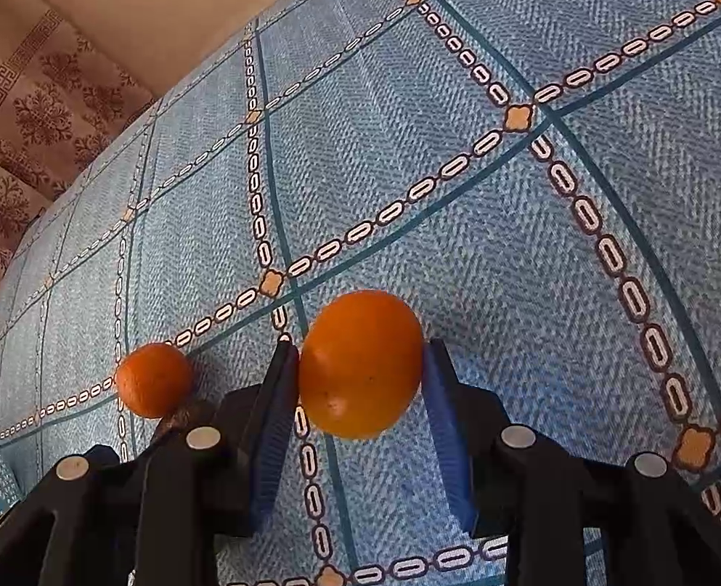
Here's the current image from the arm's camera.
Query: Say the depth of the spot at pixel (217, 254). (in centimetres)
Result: 23.1
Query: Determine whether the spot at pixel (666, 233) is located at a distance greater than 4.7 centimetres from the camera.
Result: yes
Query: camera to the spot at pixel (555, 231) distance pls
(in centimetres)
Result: 13.9
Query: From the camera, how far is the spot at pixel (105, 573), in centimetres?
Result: 6.0
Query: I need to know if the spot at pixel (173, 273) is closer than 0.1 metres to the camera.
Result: no
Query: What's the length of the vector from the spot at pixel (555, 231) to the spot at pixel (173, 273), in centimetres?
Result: 20.5
